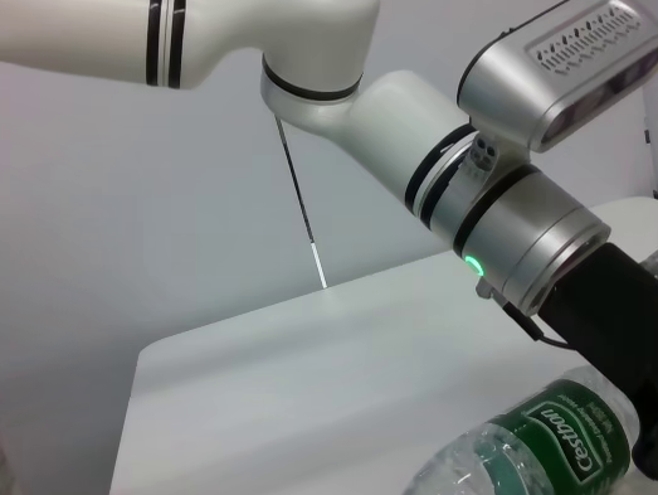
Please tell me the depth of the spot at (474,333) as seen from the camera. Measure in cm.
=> 64.5 cm.
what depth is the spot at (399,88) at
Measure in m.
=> The depth is 0.415 m.
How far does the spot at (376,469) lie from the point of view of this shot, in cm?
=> It's roughly 48.7 cm from the lens.
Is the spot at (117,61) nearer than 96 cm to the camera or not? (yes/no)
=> Yes.
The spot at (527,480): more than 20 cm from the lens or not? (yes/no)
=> Yes.
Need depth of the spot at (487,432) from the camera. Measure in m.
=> 0.382 m, roughly.
